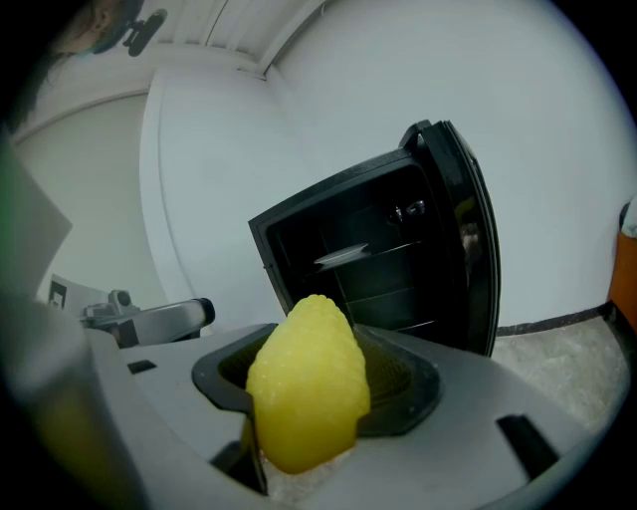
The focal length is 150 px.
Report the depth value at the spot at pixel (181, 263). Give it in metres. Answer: 0.481
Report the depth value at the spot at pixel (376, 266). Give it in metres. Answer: 0.555
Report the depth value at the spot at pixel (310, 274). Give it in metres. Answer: 0.406
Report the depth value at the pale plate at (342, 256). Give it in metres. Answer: 0.417
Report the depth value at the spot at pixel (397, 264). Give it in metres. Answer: 0.522
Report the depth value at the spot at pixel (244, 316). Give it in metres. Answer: 0.613
